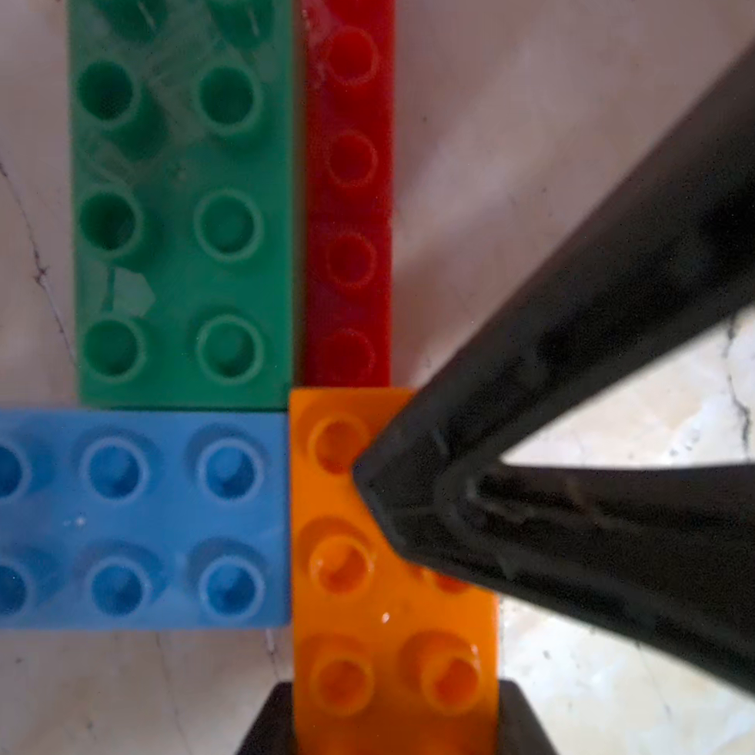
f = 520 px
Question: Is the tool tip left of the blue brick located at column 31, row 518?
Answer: No

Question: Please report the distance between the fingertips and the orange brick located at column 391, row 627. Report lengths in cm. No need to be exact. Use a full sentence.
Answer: The orange brick located at column 391, row 627 sits 3 centimetres from the gripper's fingertips.

